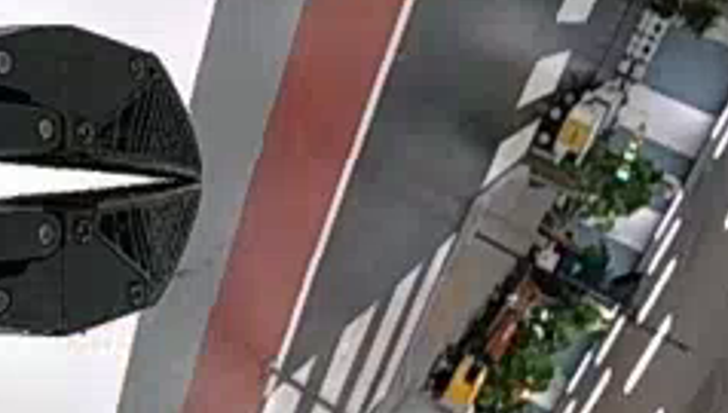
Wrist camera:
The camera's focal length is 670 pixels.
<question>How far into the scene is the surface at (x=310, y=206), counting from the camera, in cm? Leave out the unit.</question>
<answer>329.9</answer>
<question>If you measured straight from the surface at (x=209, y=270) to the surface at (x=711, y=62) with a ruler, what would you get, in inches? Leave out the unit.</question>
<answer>553.5</answer>
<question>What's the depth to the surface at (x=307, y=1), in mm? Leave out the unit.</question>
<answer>2367</answer>
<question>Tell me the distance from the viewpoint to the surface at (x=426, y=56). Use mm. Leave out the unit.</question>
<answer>3675</answer>
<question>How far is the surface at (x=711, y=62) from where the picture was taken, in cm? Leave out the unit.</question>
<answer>1363.5</answer>
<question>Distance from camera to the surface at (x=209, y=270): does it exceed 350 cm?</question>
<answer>No.</answer>
